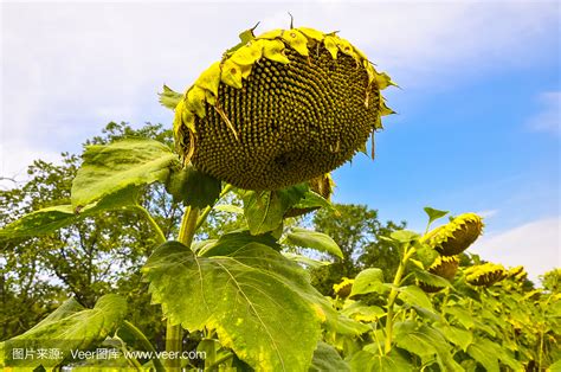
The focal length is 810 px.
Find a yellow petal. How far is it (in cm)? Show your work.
Pixel: (210, 78)
Opposite edges: (206, 89), (217, 62)
Size in pixels = √((217 − 206)² + (89 − 62)²) = 29 px
Actual size ≈ 3.2 cm
Depth = focal length × actual size ÷ size in pixels = 810 × 3.2 ÷ 29 = 89.4 cm
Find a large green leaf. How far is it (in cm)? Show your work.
Pixel: (121, 168)
Opposite edges: (72, 185), (171, 151)
Size in pixels = √((171 − 72)² + (185 − 151)²) = 105 px
Actual size ≈ 12.5 cm
Depth = focal length × actual size ÷ size in pixels = 810 × 12.5 ÷ 105 = 96.4 cm
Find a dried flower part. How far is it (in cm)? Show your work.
Pixel: (281, 110)
Opposite edges: (176, 141), (387, 77)
Size in pixels = √((387 − 176)² + (141 − 77)²) = 220 px
Actual size ≈ 24.4 cm
Depth = focal length × actual size ÷ size in pixels = 810 × 24.4 ÷ 220 = 89.8 cm
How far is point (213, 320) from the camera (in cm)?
87.1
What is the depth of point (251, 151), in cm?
90.8
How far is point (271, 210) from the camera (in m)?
1.079
